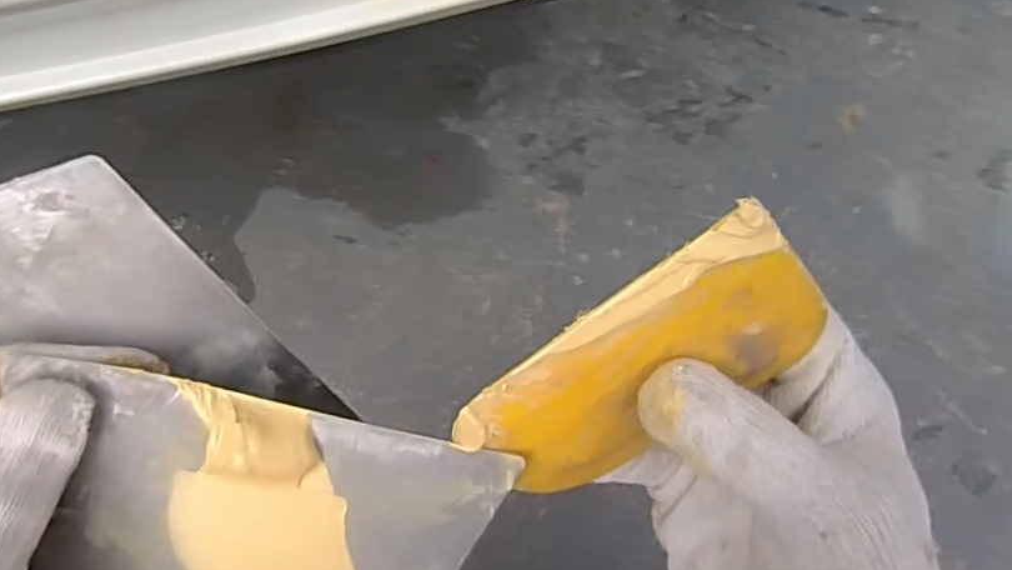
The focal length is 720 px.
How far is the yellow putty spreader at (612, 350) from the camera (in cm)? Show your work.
Endpoints: (459, 449), (775, 220)
Actual size: about 10.6 cm
Apparent size = sqrt((775 - 459)^2 + (449 - 220)^2) = 390 px
Distance from the camera = focal length * actual size / apparent size = 720 * 10.6 / 390 = 19.6 cm
